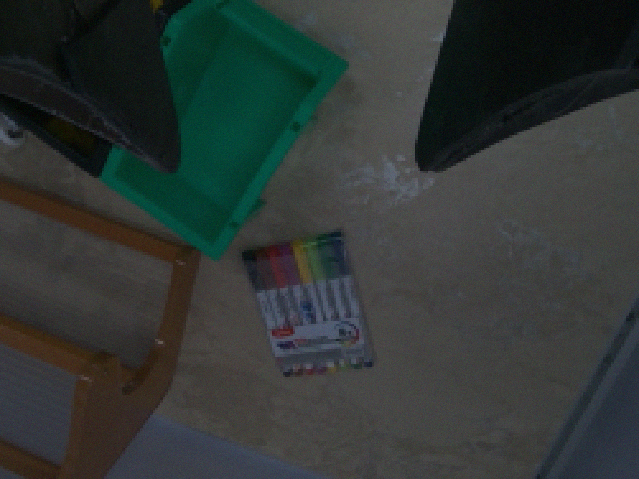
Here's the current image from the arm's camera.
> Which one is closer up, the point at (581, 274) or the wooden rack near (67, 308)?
The point at (581, 274)
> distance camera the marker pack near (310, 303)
41.5 centimetres
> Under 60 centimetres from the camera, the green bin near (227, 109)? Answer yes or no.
Yes
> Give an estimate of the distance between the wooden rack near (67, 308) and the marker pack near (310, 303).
29.0 centimetres
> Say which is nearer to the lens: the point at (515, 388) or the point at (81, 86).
The point at (81, 86)
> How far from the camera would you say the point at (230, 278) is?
43.3 centimetres
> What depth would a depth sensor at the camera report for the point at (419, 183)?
38.0 centimetres
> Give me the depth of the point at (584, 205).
36.8 centimetres
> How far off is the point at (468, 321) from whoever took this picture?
41.2 centimetres
